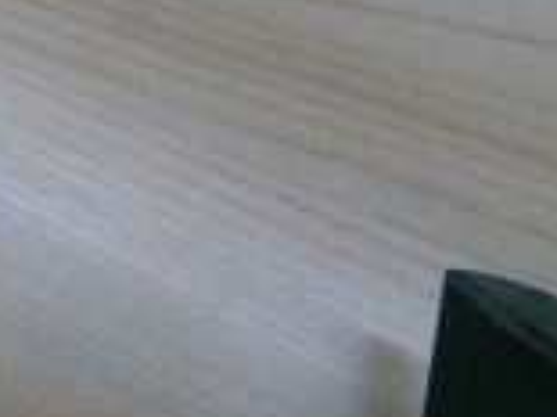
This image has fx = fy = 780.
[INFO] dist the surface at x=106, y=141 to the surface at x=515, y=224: 6.5 cm
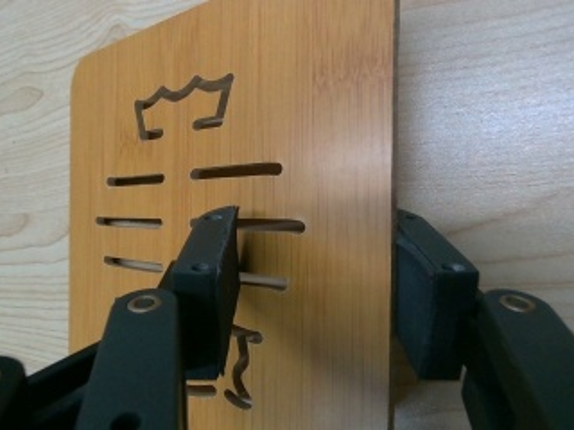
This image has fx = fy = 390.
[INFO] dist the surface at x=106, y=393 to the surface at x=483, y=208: 9.9 cm
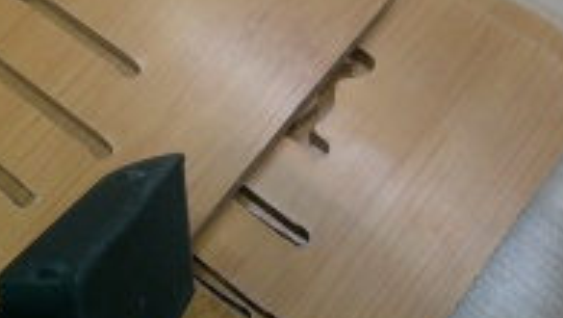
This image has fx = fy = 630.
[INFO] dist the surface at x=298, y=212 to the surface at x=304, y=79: 2.6 cm
